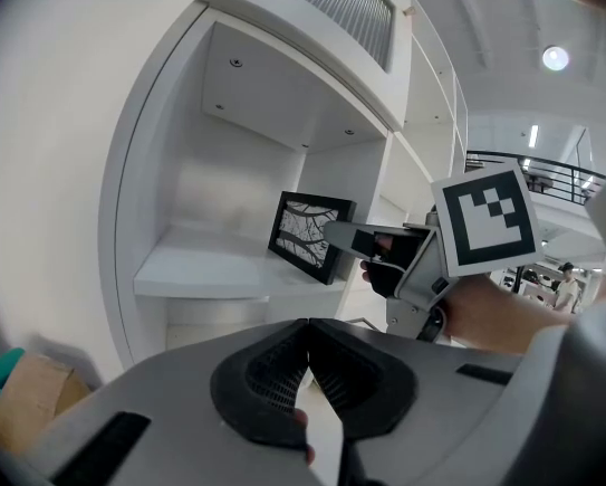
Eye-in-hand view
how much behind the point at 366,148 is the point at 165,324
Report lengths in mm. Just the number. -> 44
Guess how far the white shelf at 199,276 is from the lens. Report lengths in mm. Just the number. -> 143
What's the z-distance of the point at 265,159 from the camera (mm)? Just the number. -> 357
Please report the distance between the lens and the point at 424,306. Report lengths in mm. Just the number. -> 98
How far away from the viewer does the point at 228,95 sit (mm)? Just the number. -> 190
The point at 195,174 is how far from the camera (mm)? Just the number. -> 292
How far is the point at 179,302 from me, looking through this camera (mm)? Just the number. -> 331
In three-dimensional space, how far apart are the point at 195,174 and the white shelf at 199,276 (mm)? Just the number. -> 253
